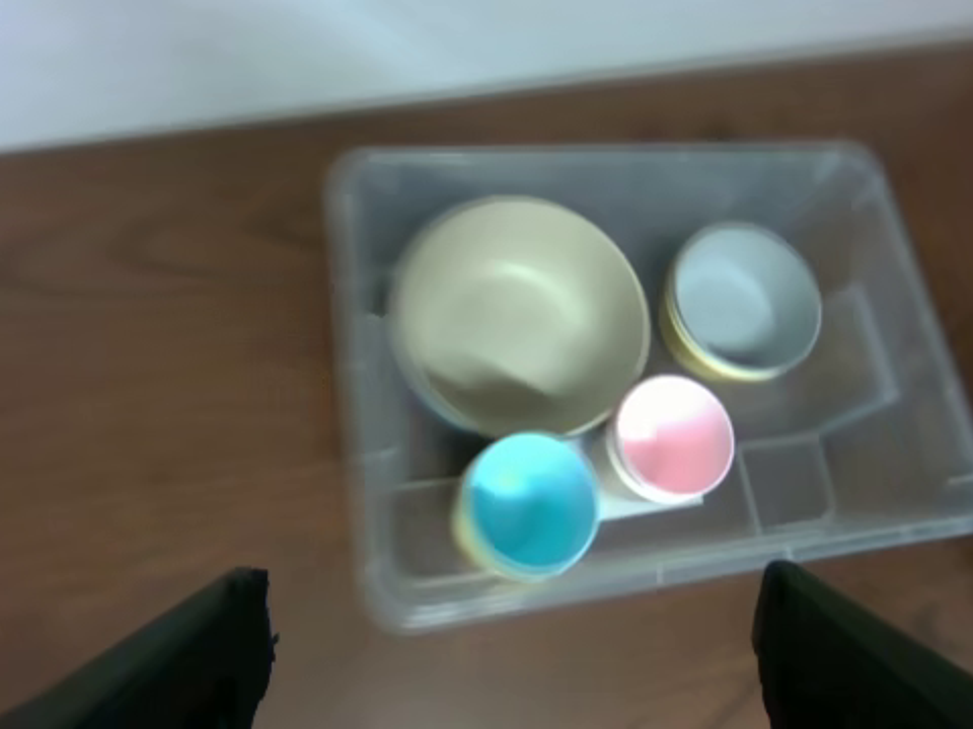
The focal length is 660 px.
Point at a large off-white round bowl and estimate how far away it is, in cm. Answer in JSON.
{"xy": [519, 306], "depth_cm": 50.7}
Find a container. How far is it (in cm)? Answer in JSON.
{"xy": [862, 474], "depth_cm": 55.9}
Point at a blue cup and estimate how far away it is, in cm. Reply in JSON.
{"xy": [528, 493], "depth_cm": 38.5}
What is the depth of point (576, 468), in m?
0.382
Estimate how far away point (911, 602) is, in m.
0.532
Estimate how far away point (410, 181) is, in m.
0.429
